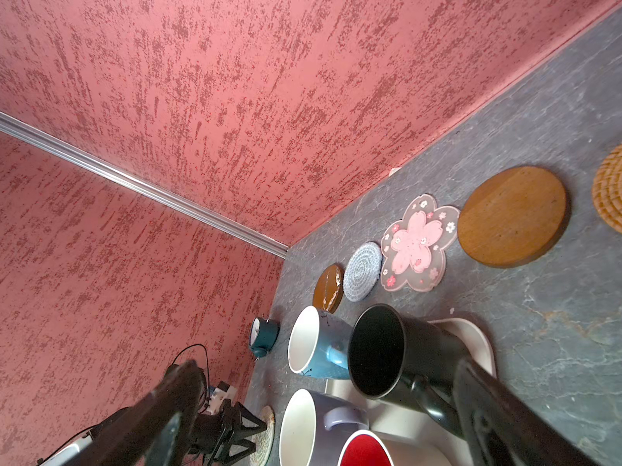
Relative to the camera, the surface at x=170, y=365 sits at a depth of 722 mm.
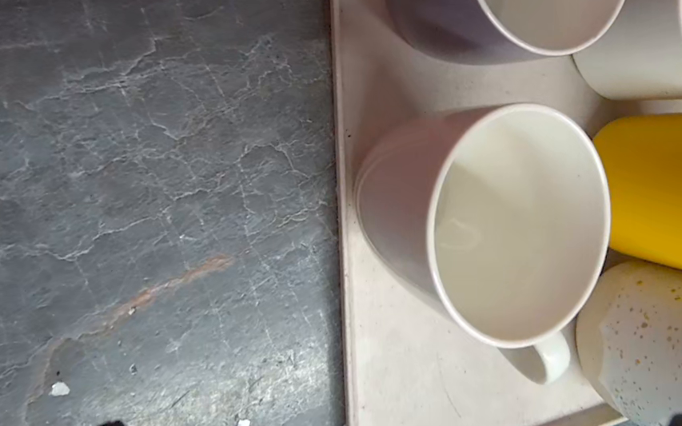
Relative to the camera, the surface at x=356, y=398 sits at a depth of 289 mm.
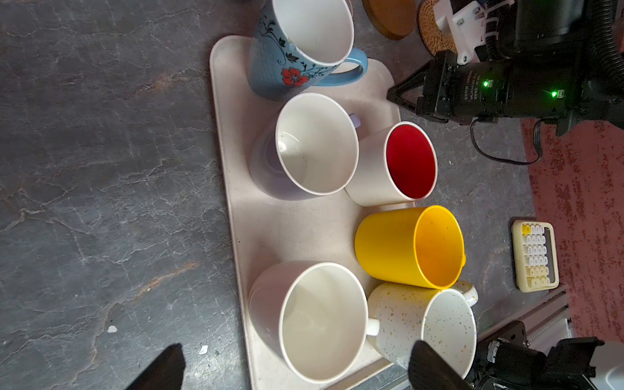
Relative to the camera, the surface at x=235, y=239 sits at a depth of 282 mm.
